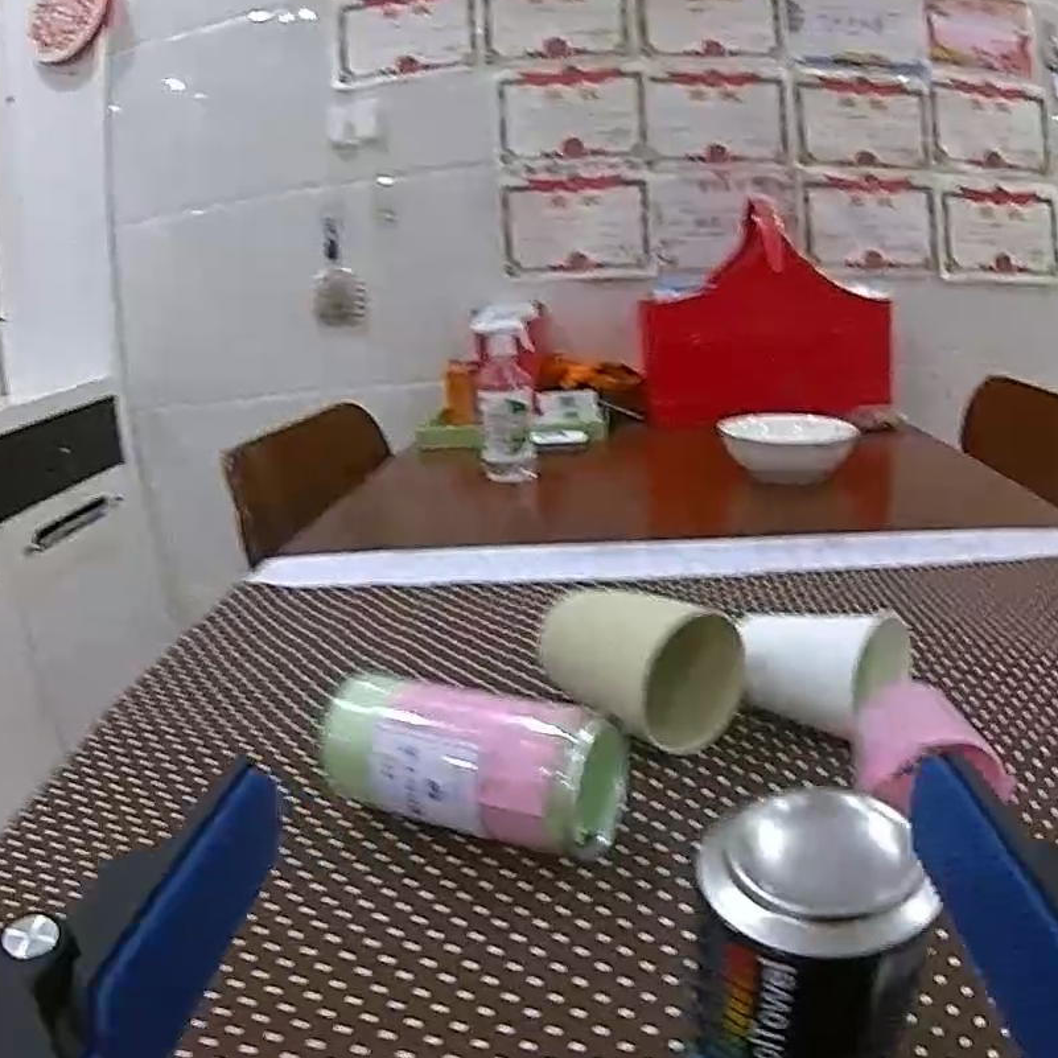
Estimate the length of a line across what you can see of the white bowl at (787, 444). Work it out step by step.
Physical size ≈ 15.5 cm
Opposite edges: (725, 449), (852, 449)
Apparent size = 852 - 725 = 127 px
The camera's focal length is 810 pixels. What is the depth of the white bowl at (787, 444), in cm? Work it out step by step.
Depth = focal length * physical size / apparent size = 810 * 15.5 / 127 = 98.9 cm
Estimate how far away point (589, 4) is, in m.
1.284
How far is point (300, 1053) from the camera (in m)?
0.243
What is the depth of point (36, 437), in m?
1.242
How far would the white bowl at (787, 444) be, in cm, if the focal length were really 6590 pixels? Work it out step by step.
Depth = focal length * physical size / apparent size = 6590 * 15.5 / 127 = 804.3 cm
